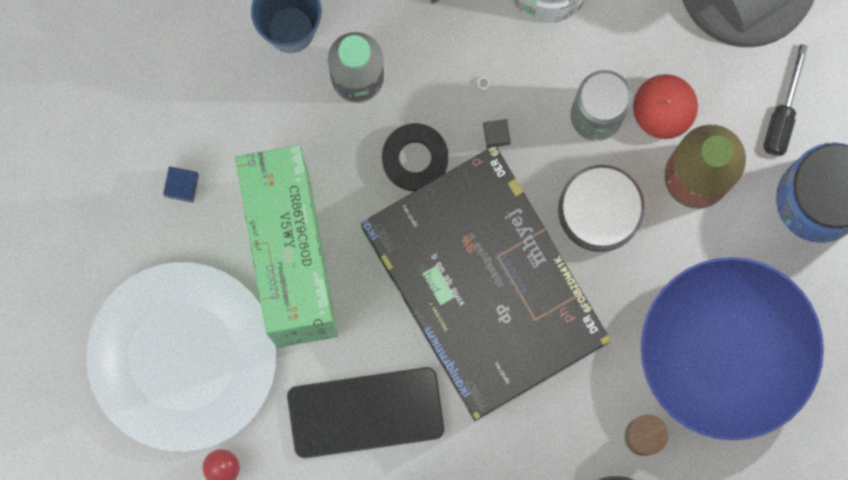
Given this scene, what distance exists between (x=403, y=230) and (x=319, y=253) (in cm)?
18.6

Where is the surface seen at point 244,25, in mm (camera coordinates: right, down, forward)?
(-181, -216, 2991)

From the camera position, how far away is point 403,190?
2976mm

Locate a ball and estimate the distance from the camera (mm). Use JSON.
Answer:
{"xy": [221, 465], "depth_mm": 2912}

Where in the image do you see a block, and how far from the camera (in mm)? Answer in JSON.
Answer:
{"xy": [181, 184], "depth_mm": 2946}

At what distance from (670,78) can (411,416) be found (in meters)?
0.422

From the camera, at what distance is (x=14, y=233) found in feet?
9.745

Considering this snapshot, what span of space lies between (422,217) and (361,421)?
0.705ft

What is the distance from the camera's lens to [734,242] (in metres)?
2.972

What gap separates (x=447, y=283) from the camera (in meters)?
2.899

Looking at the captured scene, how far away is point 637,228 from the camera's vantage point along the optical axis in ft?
9.647

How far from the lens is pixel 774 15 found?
295.9cm

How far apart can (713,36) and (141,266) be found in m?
0.618

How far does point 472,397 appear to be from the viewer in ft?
9.478

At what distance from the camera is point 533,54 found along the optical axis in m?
2.989

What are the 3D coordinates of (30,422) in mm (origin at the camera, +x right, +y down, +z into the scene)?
(-392, 182, 2952)
